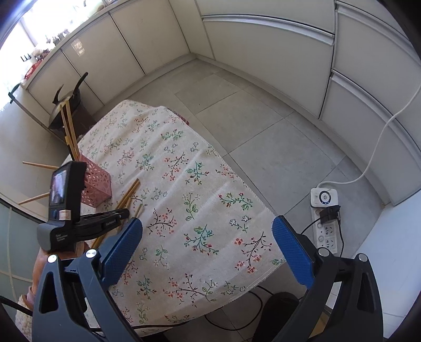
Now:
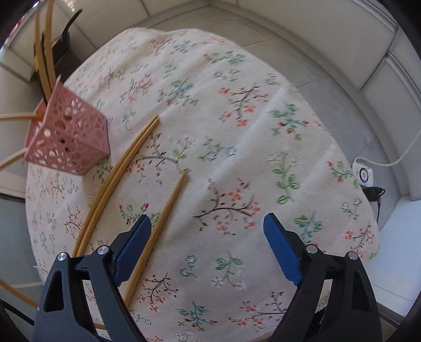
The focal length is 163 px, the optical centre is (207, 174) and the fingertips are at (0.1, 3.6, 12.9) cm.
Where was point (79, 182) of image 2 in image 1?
[93, 211]
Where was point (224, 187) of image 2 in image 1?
[160, 212]
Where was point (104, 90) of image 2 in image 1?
[107, 155]
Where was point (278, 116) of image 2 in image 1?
[190, 172]
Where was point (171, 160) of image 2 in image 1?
[139, 200]
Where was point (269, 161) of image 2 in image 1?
[182, 198]
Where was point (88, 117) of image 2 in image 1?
[99, 174]
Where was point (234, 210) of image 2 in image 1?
[164, 224]
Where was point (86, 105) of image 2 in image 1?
[98, 167]
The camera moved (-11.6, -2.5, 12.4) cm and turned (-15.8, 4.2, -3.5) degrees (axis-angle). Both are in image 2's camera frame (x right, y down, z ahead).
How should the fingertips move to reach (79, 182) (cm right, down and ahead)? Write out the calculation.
Match in image 1: (93, 211)
Lens distortion: too large to triangulate
Depth by eye ≈ 17.8 cm
Right of the camera ≈ -18.3 cm
Down from the camera ≈ 1.2 cm
Offset = (right, down, depth) − fingertips = (-18.3, 1.2, 17.8) − (0.1, 3.6, 12.9) = (-18.4, -2.4, 4.9) cm
Is that point where the fingertips would close? no
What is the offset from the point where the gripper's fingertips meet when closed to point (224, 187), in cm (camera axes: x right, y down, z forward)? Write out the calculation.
Match in image 1: (160, 212)
Lens distortion: small
Without the rotation = (160, 212) rotated by (15.8, -4.2, 3.5) degrees = (147, 163)
Disparity in x = 147 − 224 = -77 px
Pixels from centre = 147 − 207 = -60 px
Depth = (focal length × move right − pixels from centre × move ahead) ÷ disparity = (163 × (-11.6) − (-60) × 12.4) ÷ (-77) = (-1890.8 − (-744)) ÷ (-77) = -1146.8 ÷ (-77) = 14.9 cm
Right of the camera = (x − centre x) × depth ÷ focal length = (224 − 207) × 14.9 ÷ 163 = 1.6 cm
Down from the camera = (y − centre y) × depth ÷ focal length = (187 − 174) × 14.9 ÷ 163 = 1.2 cm
Offset = (right, down, depth) − fingertips = (1.6, 1.2, 14.9) − (0.1, 3.6, 12.9) = (1.5, -2.4, 2.0) cm
Is that point where the fingertips would close? no
